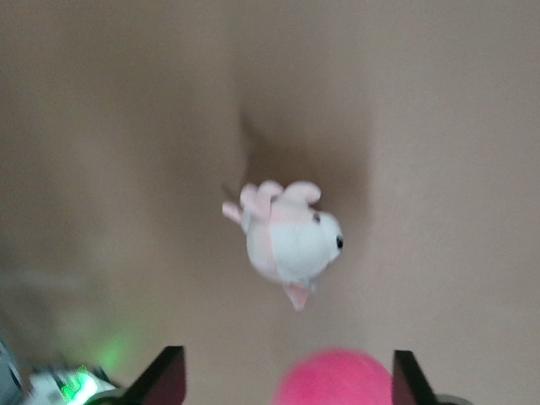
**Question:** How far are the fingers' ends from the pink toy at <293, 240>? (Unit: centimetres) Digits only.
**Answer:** 28

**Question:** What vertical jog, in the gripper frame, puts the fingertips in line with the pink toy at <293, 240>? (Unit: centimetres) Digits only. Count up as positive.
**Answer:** 3

